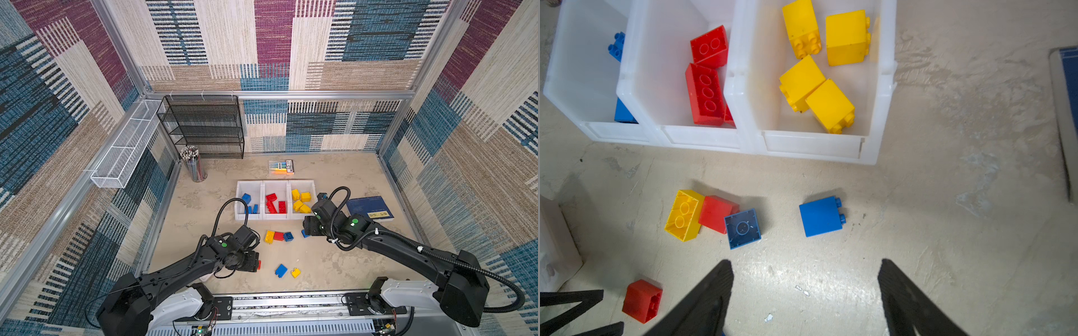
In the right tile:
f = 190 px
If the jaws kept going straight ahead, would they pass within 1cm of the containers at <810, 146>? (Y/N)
N

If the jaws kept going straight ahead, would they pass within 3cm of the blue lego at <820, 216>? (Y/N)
N

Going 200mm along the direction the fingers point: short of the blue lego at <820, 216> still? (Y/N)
N

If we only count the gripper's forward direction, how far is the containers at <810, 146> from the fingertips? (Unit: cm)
10.4cm or so.

